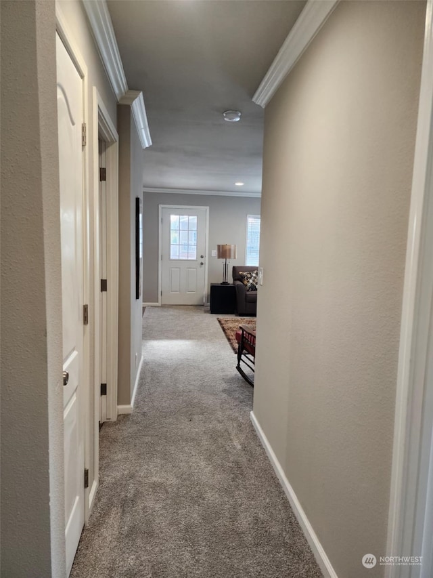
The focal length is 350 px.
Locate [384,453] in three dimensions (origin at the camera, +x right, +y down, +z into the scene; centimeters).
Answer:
(50, 49, 103)

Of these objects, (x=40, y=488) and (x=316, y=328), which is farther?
(x=316, y=328)

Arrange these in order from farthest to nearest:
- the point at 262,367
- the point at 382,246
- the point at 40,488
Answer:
the point at 262,367 → the point at 382,246 → the point at 40,488

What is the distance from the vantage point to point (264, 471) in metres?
2.08

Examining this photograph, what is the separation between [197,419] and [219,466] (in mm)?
623

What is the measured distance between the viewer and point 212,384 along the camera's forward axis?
341 centimetres

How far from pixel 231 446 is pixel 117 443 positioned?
766 millimetres

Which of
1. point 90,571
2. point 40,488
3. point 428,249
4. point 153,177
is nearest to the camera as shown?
point 40,488

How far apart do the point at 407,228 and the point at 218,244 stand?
6280 mm

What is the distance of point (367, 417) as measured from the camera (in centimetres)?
113

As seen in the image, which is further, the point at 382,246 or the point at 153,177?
the point at 153,177

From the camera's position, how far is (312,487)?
1.54 metres

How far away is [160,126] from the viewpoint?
324 cm

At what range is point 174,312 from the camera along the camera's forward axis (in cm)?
678

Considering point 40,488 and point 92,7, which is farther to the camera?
point 92,7

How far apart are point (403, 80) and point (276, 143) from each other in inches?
49.6

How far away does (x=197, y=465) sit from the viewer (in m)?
2.12

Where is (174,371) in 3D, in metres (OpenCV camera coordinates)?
(-0.45, 0.88, 3.70)

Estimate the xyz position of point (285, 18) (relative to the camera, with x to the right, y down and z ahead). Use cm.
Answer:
(33, -129, 165)

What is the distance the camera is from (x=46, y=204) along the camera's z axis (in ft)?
2.18

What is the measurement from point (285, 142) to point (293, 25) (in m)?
0.54

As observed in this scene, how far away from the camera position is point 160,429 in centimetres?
252

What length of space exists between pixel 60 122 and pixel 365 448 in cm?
151
